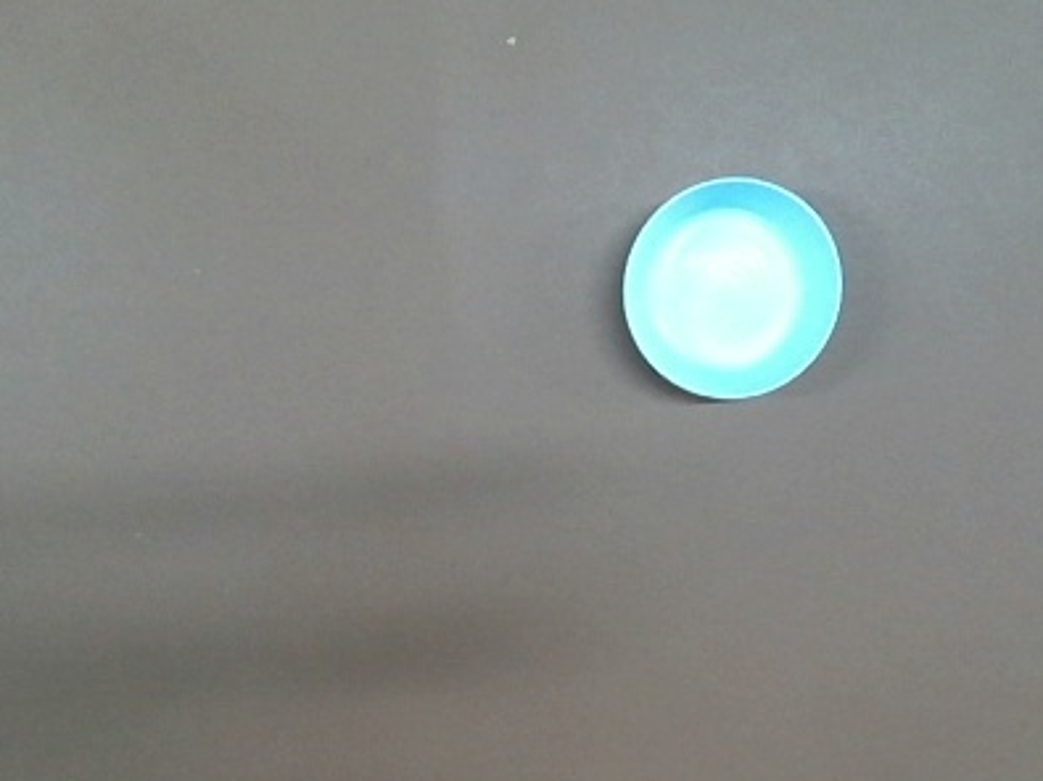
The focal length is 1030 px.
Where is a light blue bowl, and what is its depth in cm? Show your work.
Location: (730, 278)
Opposite edges: (732, 178), (732, 397)
Apparent size = 397 - 178 = 219 px
Physical size ≈ 12.4 cm
Distance = focal length * physical size / apparent size = 1030 * 12.4 / 219 = 58.3 cm
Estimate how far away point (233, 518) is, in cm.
65.5
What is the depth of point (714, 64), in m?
0.584
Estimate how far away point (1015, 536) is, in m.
0.634
